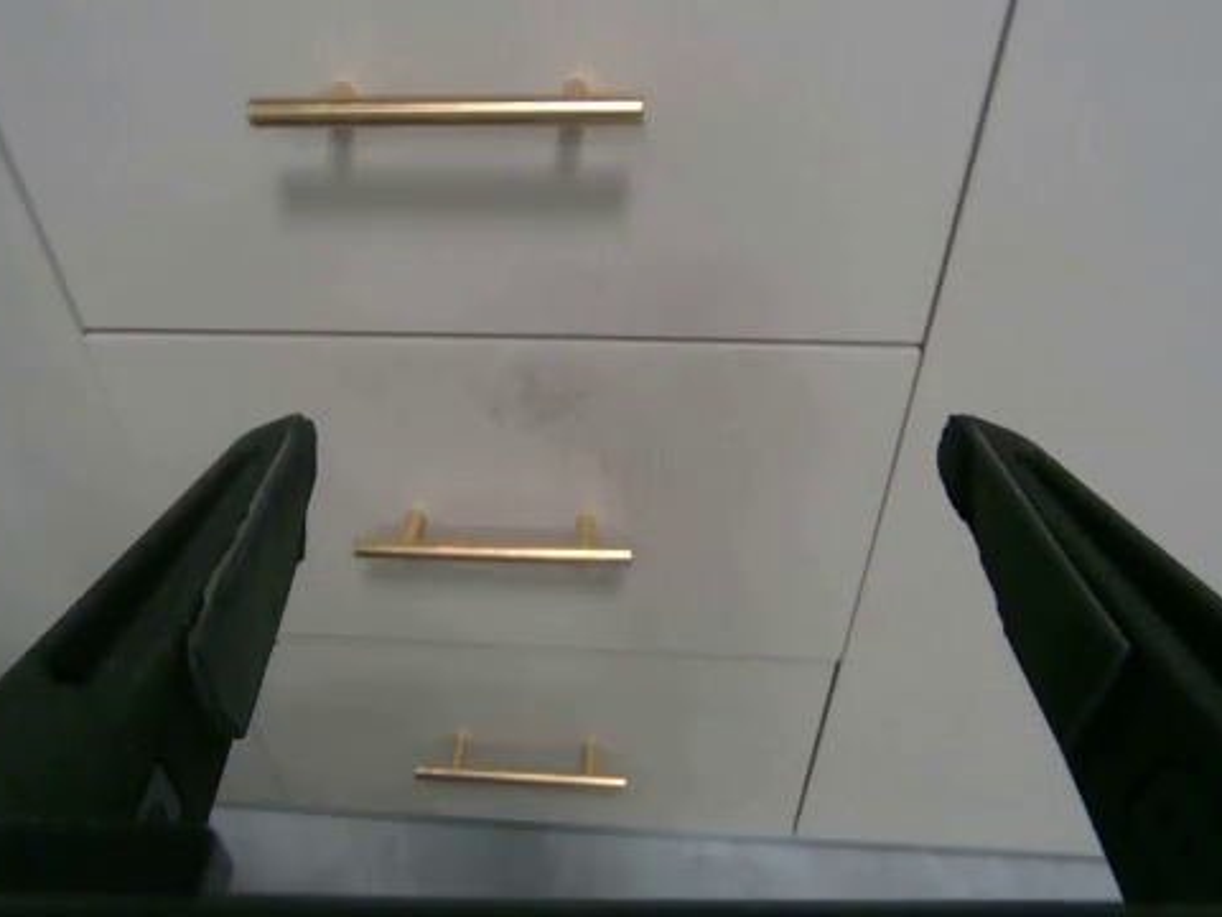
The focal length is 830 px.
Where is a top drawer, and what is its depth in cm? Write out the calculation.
Position in the image: (737, 220)
Edge pixels: (21, 170), (961, 170)
Size in pixels = 961 - 21 = 940 px
Physical size ≈ 38.6 cm
Distance from the camera = focal length * physical size / size in pixels = 830 * 38.6 / 940 = 34.1 cm
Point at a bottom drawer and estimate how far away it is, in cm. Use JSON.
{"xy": [696, 724], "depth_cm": 57.9}
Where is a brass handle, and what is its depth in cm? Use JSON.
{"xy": [584, 778], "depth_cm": 59.5}
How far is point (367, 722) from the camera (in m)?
0.609
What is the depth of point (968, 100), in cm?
30.6
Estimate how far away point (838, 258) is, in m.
0.350
